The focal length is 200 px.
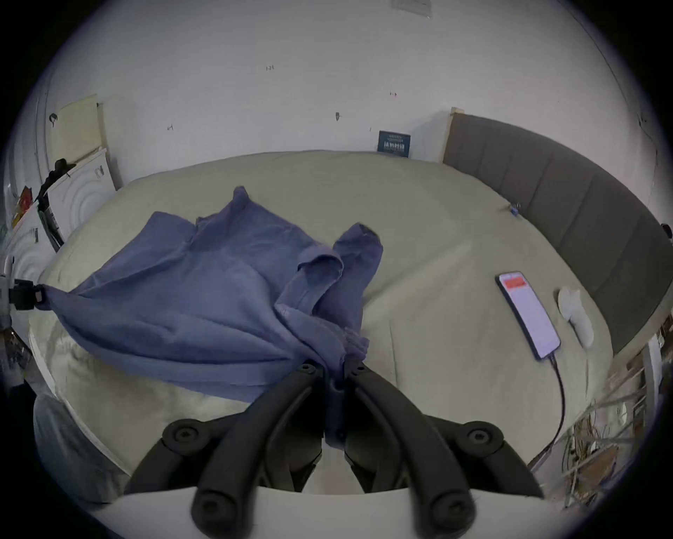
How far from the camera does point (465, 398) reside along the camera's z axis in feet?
0.482

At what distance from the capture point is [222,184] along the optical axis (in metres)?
0.497

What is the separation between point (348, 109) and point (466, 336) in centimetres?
104.8

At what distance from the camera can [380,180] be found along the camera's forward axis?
0.527m

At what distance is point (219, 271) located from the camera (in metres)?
0.212

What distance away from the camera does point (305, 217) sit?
35.6 centimetres

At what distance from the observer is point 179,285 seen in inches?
7.91

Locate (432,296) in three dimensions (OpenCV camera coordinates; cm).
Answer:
(12.3, 3.4, 23.6)

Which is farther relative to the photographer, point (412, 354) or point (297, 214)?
point (297, 214)

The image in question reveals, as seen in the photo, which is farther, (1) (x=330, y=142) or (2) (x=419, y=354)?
(1) (x=330, y=142)

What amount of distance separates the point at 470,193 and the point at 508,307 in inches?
16.66

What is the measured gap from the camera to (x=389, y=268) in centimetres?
26.7

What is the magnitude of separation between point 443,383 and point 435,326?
0.220 ft

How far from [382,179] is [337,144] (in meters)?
0.550

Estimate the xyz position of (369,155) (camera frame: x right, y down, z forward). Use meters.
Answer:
(0.151, -0.514, 0.799)

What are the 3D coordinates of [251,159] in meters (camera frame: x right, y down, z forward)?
(-0.373, -0.486, 0.742)

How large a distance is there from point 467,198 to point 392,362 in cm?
51.7

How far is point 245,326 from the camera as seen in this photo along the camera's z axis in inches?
6.48

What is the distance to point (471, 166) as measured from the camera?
63.8 cm

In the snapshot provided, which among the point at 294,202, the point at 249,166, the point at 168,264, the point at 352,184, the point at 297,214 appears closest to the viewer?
the point at 168,264

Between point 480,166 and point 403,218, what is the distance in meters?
0.582

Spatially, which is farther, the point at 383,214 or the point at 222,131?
the point at 222,131

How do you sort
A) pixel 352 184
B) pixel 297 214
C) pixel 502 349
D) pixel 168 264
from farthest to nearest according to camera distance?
pixel 352 184 → pixel 297 214 → pixel 168 264 → pixel 502 349
